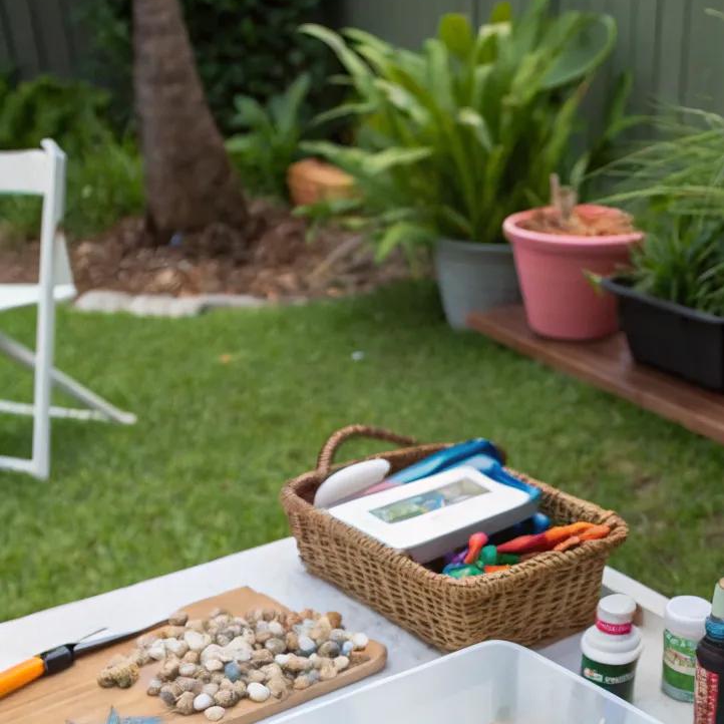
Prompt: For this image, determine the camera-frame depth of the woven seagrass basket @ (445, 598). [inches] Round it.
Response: ~51 inches.

